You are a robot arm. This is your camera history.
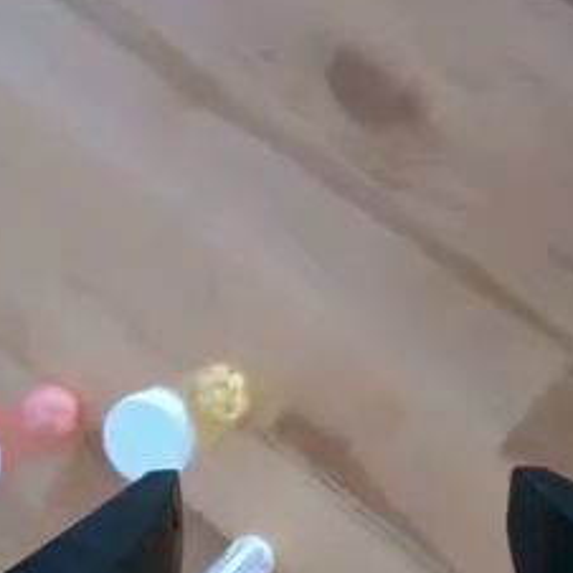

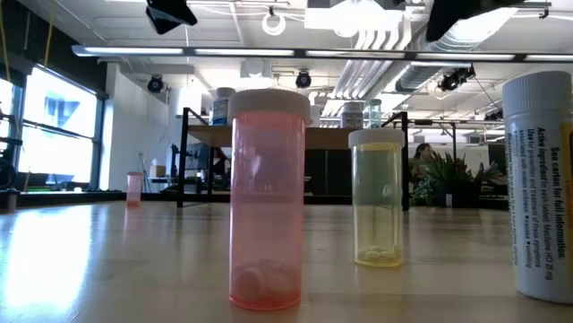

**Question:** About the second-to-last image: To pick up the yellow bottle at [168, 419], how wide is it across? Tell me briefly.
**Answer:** Measured across, the yellow bottle at [168, 419] comes to 2.2 cm.

